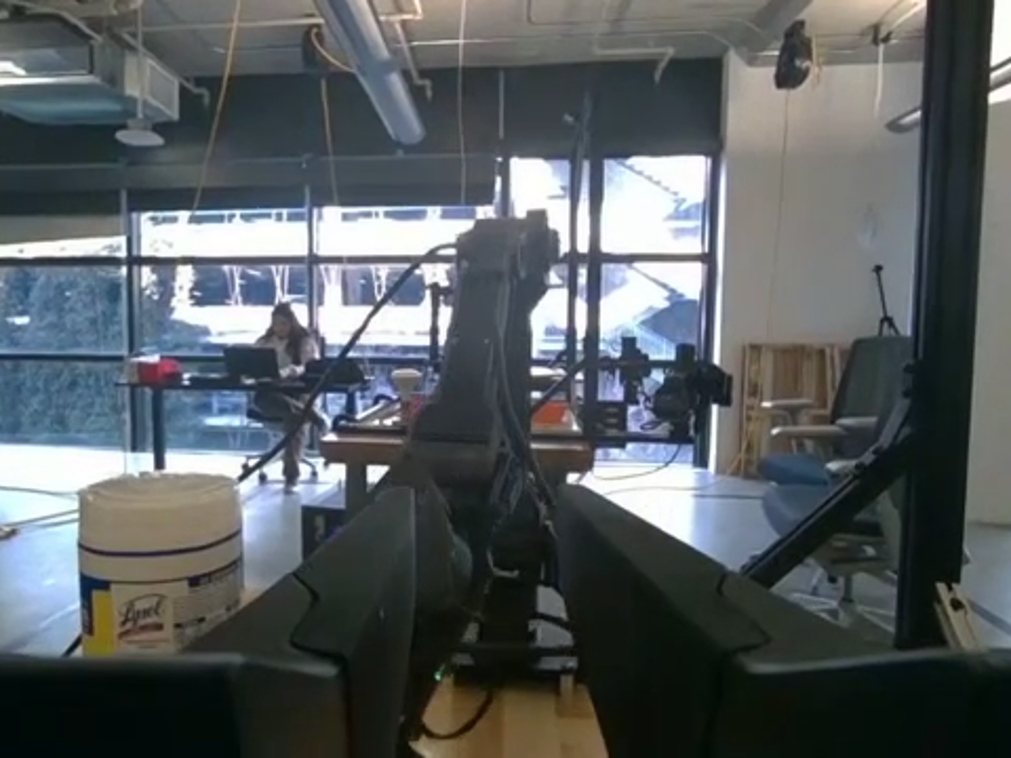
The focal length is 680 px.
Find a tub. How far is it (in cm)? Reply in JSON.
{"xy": [163, 556], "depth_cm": 42.8}
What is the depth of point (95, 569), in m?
0.43
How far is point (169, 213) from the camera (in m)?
4.90
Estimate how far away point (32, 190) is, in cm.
496.5
